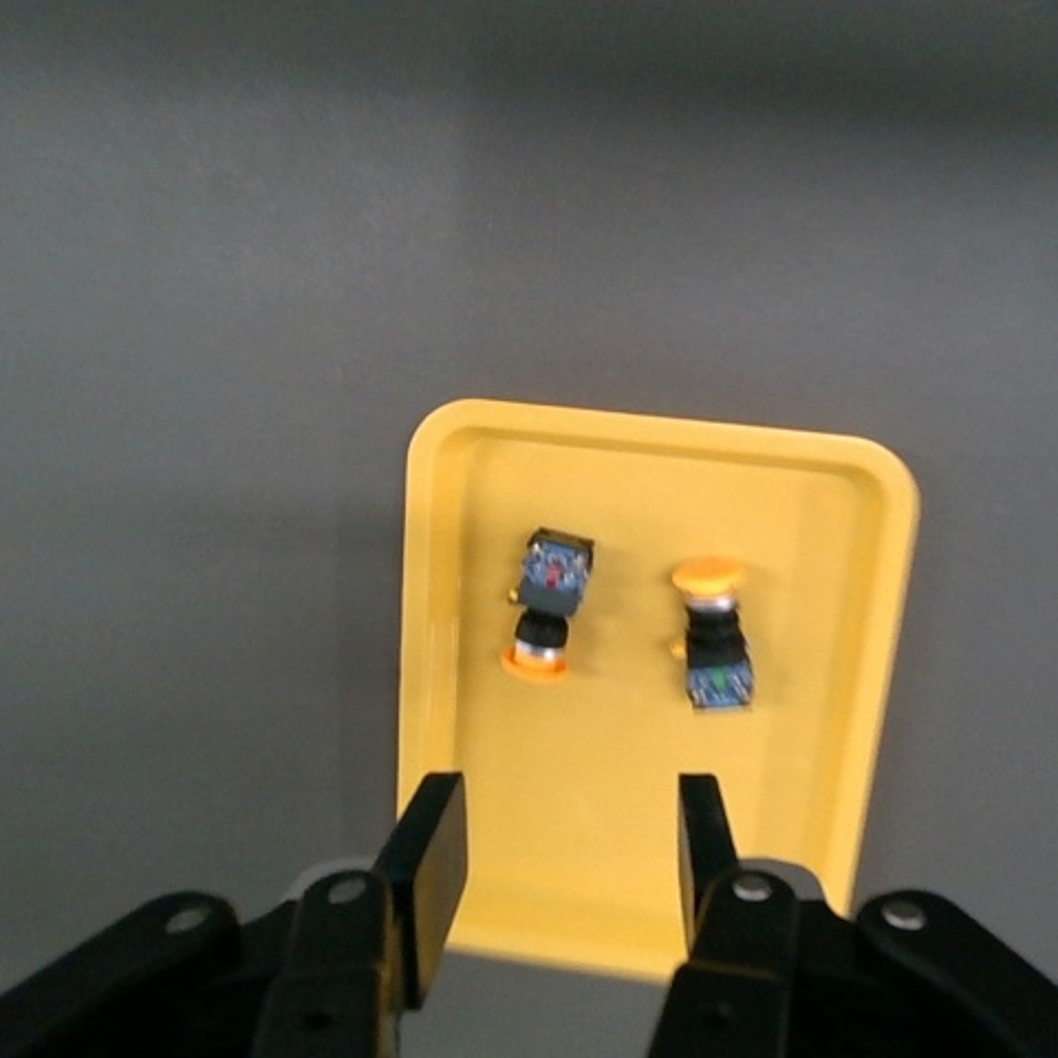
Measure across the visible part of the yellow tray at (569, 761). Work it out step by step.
True span ≈ 26.5 cm
Opposite edges: (401, 672), (879, 719)
Apparent span = √((879 - 401)² + (719 - 672)²) = 480 px
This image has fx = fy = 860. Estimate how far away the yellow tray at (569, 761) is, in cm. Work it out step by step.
Depth = focal length × true span / apparent span = 860 × 26.5 / 480 = 47.5 cm
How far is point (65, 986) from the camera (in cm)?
9.7
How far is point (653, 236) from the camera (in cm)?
44.6
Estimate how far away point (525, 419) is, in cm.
44.4
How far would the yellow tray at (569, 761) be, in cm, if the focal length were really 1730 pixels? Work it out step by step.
Depth = focal length × true span / apparent span = 1730 × 26.5 / 480 = 95.5 cm
